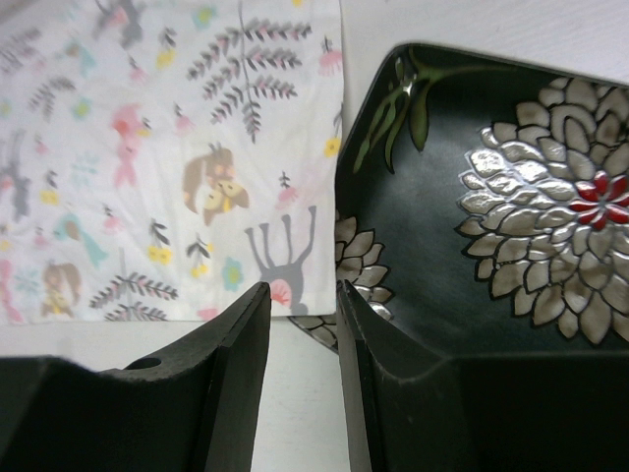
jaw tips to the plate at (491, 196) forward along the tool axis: 8.2 centimeters.
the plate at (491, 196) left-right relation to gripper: Right.
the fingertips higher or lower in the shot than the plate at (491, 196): Lower.
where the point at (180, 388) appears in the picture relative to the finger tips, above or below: Below.
